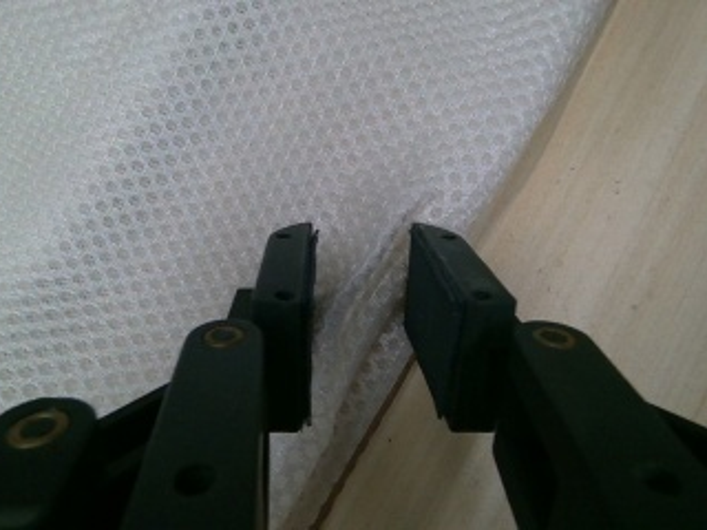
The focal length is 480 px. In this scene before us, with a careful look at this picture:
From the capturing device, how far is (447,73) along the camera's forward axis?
11.8cm

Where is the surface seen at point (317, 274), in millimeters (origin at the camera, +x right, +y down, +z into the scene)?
(-8, 2, 102)

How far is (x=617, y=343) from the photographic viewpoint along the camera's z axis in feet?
0.363

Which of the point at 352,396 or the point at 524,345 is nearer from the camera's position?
the point at 524,345

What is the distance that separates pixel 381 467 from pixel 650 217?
8.5 cm

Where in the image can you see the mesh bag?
[135,142]

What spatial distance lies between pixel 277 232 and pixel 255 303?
2.5 centimetres

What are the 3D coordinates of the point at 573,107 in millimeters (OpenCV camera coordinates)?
(53, -38, 119)

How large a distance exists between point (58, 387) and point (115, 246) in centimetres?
3.5

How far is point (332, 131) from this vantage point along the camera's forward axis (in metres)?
0.119

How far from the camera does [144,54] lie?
0.123 meters

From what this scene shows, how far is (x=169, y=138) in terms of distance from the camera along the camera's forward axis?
0.120 metres

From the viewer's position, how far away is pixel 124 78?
12.3 cm

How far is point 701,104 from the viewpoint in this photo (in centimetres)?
11.7

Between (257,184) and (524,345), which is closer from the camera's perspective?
(524,345)

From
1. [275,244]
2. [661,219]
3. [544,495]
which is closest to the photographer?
[544,495]

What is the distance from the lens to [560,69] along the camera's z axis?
11.7 centimetres

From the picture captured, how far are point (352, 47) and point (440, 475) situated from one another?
4.12 inches
